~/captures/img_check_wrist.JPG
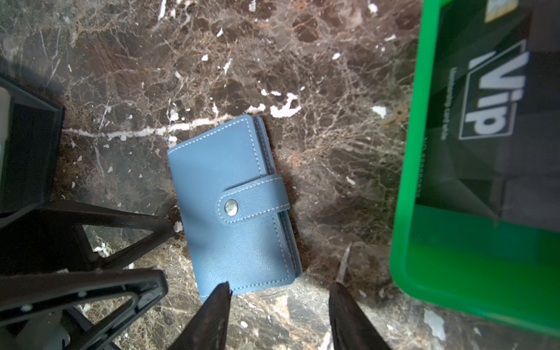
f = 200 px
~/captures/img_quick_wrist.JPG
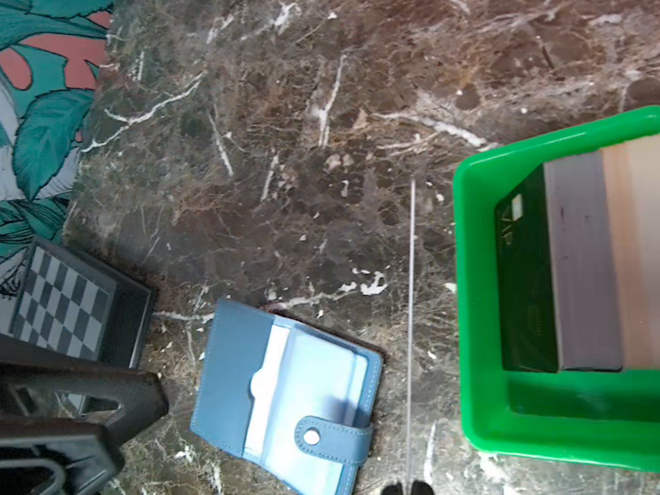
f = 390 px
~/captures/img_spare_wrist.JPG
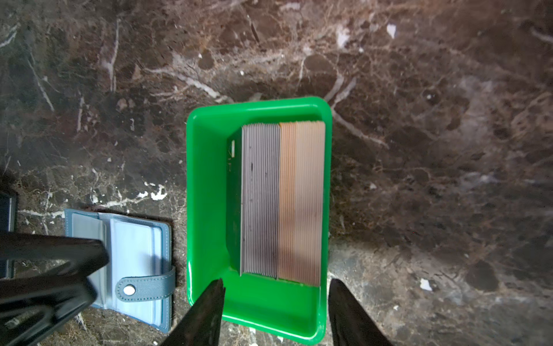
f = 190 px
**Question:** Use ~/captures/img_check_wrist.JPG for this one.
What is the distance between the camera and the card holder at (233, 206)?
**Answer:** 125 mm or so.

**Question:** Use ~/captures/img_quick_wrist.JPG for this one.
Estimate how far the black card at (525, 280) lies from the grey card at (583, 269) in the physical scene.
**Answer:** roughly 29 mm

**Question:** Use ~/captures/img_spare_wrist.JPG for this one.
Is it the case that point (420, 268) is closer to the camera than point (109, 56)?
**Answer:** Yes.

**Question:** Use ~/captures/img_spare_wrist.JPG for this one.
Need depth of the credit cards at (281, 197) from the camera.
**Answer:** 111 mm, roughly.

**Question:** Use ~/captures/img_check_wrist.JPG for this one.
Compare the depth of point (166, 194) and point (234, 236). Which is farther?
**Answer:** The more distant is point (166, 194).

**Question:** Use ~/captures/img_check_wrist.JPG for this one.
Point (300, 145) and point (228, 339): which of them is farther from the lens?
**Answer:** I think point (228, 339).

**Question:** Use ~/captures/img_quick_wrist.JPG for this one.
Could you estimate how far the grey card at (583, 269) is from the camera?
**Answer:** Approximately 143 mm.

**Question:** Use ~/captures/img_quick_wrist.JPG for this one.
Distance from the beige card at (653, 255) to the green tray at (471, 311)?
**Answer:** Straight line: 77 mm.

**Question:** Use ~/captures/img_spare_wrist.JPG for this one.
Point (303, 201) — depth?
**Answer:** About 107 mm from the camera.

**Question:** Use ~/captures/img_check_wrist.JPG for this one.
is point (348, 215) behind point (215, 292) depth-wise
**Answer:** Yes.

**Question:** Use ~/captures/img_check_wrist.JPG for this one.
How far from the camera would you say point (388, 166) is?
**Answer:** Roughly 111 mm from the viewpoint.

